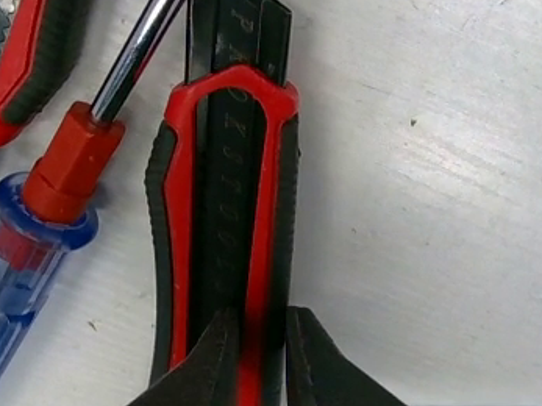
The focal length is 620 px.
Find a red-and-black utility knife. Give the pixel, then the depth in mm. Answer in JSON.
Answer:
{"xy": [224, 210], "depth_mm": 133}

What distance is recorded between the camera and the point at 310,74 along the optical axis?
131 mm

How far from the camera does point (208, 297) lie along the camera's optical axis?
0.462ft

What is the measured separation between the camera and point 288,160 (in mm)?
128

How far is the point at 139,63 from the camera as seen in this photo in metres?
0.122

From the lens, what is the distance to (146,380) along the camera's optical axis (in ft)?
0.558

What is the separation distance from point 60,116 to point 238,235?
48 millimetres

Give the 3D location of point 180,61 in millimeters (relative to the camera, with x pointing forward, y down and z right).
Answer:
(132, -30, -19)

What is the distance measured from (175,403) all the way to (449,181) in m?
0.082

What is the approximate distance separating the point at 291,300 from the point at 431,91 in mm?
61

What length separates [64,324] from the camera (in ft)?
0.537

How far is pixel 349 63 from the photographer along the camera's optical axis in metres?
0.130

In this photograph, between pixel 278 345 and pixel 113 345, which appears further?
pixel 113 345

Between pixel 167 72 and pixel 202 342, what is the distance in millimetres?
58

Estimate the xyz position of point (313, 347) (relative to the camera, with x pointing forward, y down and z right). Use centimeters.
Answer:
(11.3, 2.7, 0.8)

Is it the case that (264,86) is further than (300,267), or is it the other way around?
(300,267)

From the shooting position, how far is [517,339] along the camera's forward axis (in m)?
0.156

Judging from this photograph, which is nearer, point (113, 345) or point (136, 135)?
point (136, 135)
